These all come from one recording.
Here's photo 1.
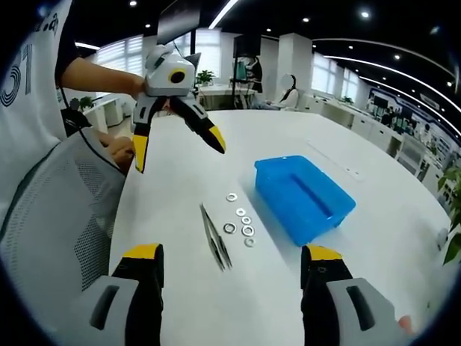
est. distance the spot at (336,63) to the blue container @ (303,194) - 659.1 cm
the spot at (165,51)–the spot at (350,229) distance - 43.4 cm
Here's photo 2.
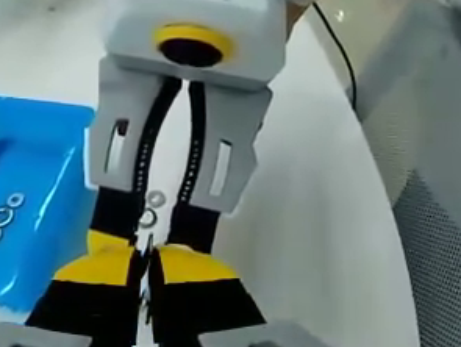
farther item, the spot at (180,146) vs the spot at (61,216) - the spot at (180,146)
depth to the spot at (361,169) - 31.6 cm
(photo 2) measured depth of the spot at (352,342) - 20.1 cm
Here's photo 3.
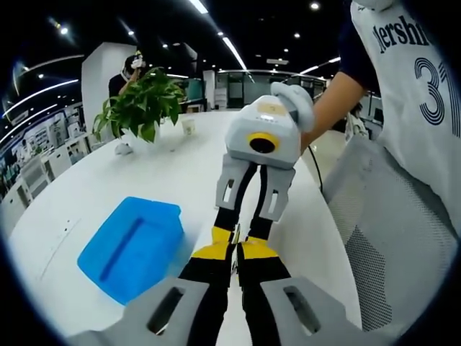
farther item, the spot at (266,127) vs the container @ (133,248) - the container @ (133,248)
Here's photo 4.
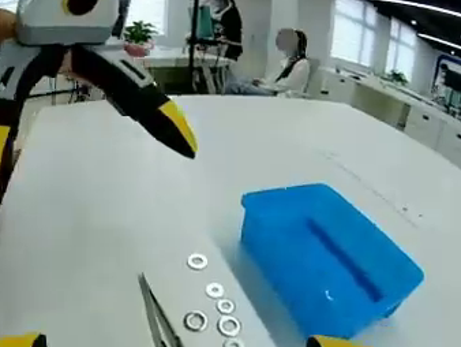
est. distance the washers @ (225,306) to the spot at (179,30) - 458.2 cm
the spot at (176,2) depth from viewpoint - 387.2 cm
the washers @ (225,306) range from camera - 22.2 cm
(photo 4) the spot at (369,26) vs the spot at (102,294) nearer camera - the spot at (102,294)
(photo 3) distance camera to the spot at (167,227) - 23.5 cm
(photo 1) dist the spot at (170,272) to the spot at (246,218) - 14.0 cm
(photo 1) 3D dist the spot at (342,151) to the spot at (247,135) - 37.6 cm
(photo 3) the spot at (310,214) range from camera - 25.8 cm
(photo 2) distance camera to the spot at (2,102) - 23.3 cm
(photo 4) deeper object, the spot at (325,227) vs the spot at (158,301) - the spot at (325,227)
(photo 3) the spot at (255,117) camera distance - 11.5 cm
